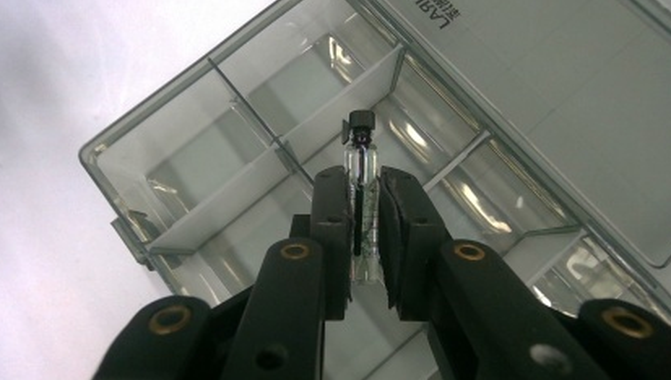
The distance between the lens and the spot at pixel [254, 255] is 167 mm.
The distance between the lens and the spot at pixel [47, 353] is 163 mm.
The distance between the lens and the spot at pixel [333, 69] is 183 mm.
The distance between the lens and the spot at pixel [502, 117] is 164 mm.
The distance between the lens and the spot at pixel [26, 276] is 169 mm.
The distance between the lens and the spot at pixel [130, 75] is 186 mm.
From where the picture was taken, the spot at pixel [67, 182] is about 177 mm away.
